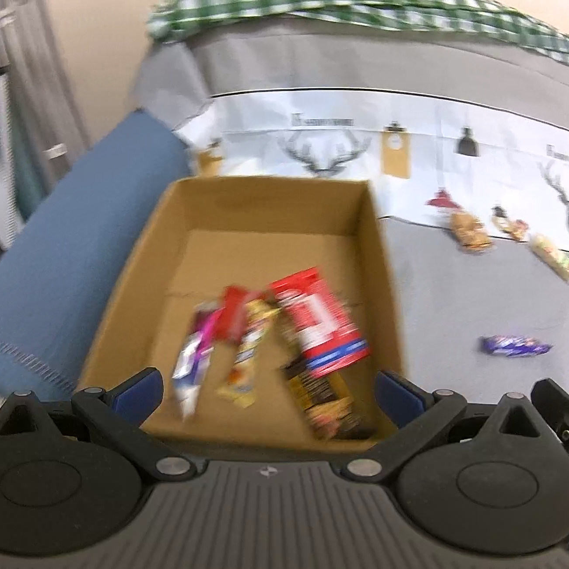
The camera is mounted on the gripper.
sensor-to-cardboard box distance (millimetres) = 495
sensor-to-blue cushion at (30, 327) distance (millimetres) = 264
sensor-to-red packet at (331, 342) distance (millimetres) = 326
